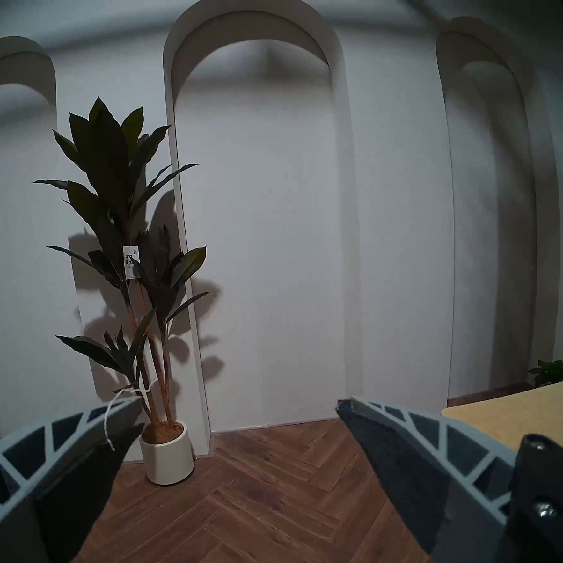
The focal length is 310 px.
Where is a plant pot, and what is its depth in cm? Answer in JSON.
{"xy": [168, 462], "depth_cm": 128.8}
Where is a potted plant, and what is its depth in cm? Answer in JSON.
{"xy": [111, 152], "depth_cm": 96.6}
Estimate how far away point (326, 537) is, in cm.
98.4
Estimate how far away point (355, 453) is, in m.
1.415
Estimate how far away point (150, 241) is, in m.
1.227
